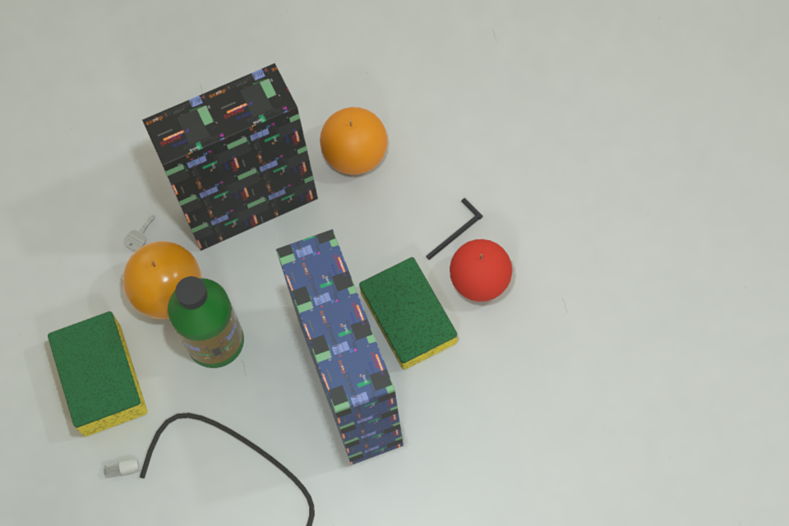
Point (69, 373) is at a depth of 1.40 m.
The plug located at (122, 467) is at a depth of 1.38 m.
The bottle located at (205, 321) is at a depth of 1.34 m.
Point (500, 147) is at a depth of 1.53 m.
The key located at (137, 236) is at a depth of 1.50 m.
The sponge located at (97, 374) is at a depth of 1.40 m.
